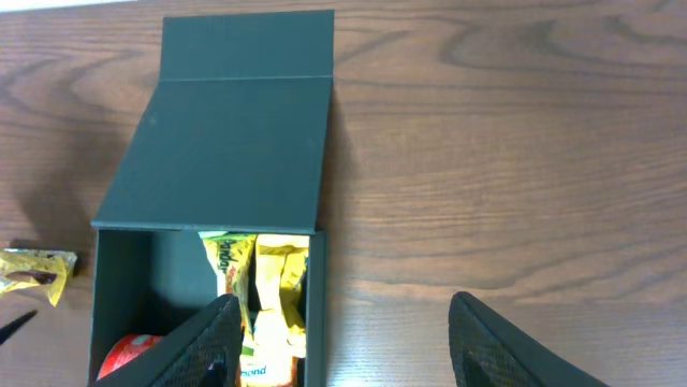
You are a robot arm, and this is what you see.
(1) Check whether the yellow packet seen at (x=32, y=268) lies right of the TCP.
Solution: no
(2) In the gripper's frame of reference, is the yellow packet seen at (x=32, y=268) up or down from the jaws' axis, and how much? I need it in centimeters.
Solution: The TCP, moving up or down in the gripper's frame to center on the yellow packet seen at (x=32, y=268), needs to go 16.1 centimeters down.
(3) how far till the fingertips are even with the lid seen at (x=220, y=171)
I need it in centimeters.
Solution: About 23.0 centimeters.
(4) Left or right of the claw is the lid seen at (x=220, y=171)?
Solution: The lid seen at (x=220, y=171)? left.
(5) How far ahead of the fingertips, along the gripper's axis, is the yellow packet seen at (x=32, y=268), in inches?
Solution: The yellow packet seen at (x=32, y=268) is 9.2 inches ahead.
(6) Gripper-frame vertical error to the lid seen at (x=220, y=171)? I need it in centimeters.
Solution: The TCP, moving up or down in the end effector's frame to center on the lid seen at (x=220, y=171), needs to go 4.6 centimeters down.
